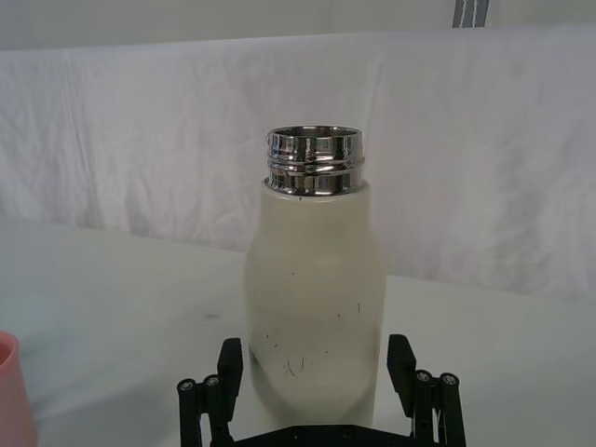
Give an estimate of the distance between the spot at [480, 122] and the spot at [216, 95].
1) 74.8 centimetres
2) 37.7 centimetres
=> 2
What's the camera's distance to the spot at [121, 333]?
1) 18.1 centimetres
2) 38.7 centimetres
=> 2
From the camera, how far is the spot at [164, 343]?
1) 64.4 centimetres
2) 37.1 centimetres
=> 2
